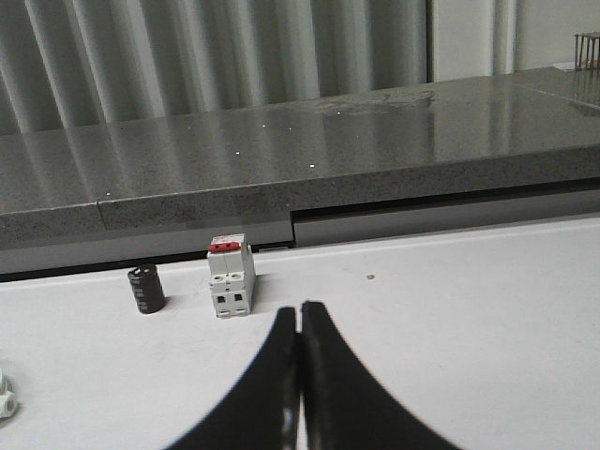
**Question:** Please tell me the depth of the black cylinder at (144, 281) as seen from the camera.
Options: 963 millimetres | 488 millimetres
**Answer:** 488 millimetres

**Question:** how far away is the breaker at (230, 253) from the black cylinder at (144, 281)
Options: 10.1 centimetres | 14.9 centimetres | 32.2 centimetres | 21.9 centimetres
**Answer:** 10.1 centimetres

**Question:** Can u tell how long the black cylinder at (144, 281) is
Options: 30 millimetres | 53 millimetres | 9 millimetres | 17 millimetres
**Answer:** 53 millimetres

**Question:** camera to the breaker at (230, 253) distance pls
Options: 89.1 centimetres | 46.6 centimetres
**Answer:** 46.6 centimetres

